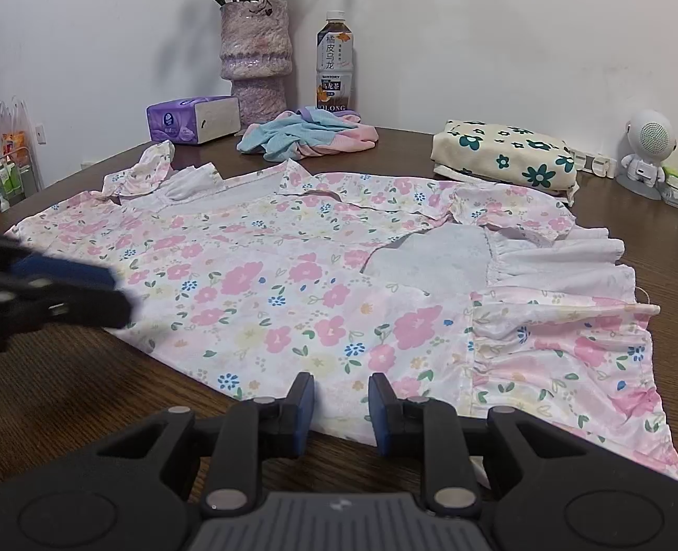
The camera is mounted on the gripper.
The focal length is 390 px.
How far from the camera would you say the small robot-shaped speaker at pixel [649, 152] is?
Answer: 0.426 m
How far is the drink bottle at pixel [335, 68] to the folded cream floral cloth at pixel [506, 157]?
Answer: 0.353 m
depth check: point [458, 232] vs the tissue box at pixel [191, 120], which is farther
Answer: the tissue box at pixel [191, 120]
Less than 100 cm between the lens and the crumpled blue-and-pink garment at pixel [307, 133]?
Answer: yes
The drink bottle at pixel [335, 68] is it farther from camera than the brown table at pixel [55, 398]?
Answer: yes
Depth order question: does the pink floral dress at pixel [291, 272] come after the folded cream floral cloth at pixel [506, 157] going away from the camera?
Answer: no
